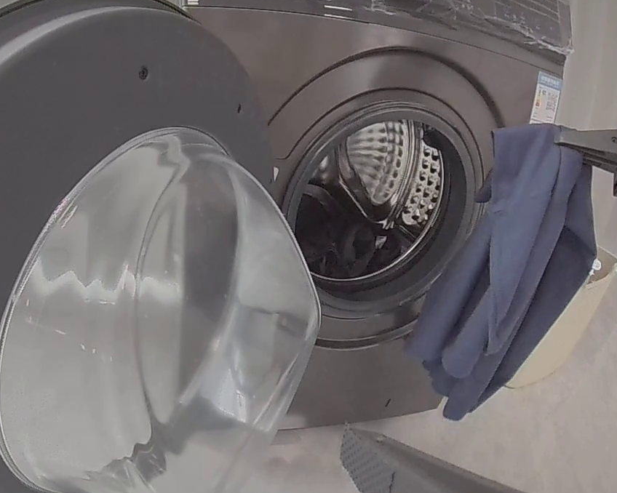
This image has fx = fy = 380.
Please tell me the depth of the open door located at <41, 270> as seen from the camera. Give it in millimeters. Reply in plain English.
From the lens, the open door located at <41, 270> is about 143 mm away.

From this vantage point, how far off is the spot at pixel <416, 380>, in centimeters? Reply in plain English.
The camera is separated from the spot at pixel <416, 380> by 77.8 cm.

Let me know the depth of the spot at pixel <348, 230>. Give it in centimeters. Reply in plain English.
From where the picture was taken, the spot at pixel <348, 230> is about 74.1 cm away.

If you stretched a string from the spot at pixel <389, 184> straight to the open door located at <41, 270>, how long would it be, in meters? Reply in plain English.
The estimated distance from the open door located at <41, 270> to the spot at pixel <389, 184> is 0.830 m.

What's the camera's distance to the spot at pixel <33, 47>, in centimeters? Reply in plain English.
The estimated depth of the spot at pixel <33, 47> from the camera is 11.0 cm.

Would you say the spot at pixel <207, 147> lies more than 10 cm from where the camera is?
Yes.

